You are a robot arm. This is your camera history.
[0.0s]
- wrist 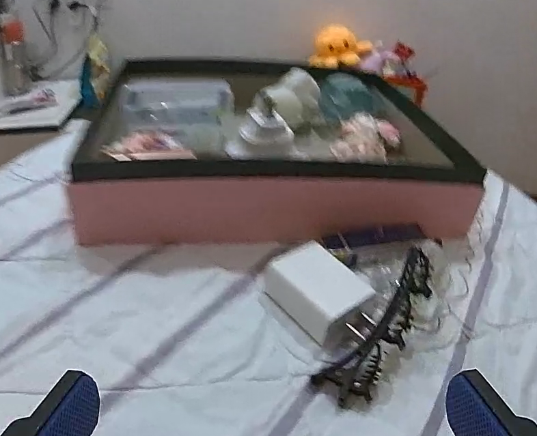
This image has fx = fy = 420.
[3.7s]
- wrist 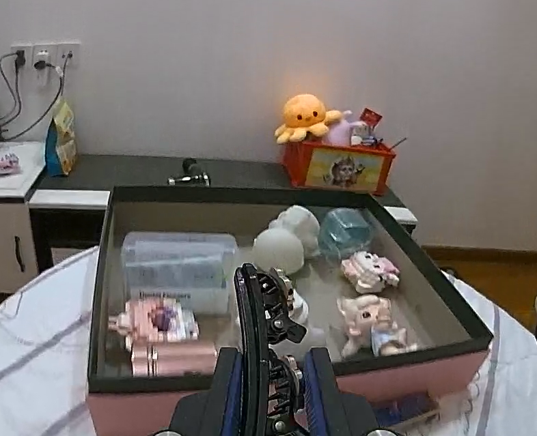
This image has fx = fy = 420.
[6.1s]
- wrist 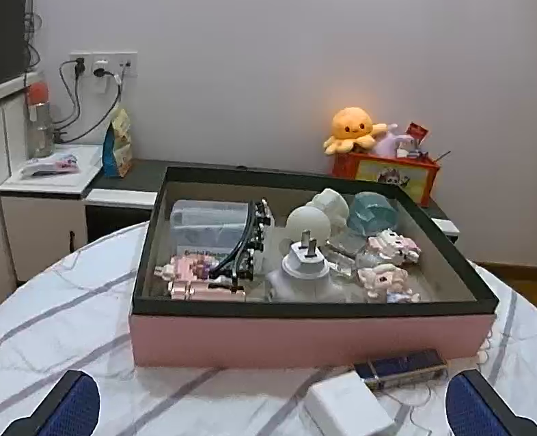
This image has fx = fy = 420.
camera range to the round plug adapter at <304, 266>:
31.8 centimeters
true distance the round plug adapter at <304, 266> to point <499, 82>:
153.1 centimeters
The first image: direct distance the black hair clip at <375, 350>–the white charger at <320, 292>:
4.1 centimeters
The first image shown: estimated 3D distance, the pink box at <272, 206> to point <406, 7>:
139.4 centimeters
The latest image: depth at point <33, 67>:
130.2 centimeters
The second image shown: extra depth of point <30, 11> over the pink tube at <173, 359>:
85.8 centimeters
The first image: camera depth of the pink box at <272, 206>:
25.9 centimeters
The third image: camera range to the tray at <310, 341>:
28.3 centimeters
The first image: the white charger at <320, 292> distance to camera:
21.3 centimeters
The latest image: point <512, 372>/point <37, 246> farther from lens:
point <37, 246>
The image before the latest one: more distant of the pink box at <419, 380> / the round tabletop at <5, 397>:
the pink box
